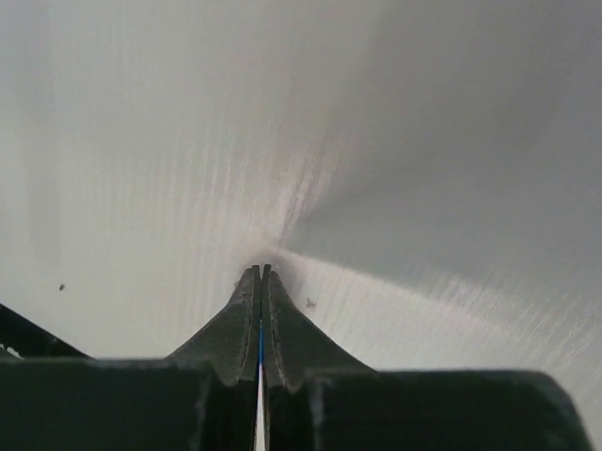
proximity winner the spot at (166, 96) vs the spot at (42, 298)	spot at (166, 96)
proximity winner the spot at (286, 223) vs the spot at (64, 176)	spot at (286, 223)
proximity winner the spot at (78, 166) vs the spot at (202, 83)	spot at (202, 83)
